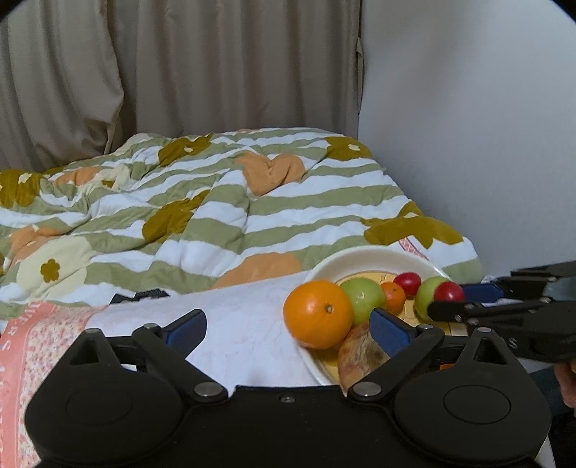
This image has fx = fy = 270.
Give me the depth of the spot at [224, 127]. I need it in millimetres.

It's roughly 1216 mm from the lens.

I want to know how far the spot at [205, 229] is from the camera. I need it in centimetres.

I'd estimate 58 cm.

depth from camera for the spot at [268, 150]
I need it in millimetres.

That's 952 mm.

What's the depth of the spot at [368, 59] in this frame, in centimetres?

Approximately 95 cm.

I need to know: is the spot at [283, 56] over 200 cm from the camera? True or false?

false

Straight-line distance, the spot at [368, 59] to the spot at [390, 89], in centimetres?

Approximately 22 cm.

